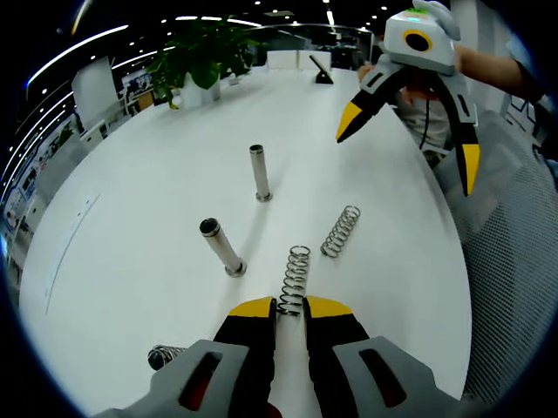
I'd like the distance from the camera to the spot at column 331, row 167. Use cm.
22.5 cm.
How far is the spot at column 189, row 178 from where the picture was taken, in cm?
22.3 cm.
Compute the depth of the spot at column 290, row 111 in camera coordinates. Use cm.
36.6 cm.
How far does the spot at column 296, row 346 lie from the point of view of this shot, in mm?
102 mm.
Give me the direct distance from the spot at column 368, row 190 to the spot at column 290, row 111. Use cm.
27.4 cm.
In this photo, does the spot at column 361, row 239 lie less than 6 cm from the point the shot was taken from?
No.
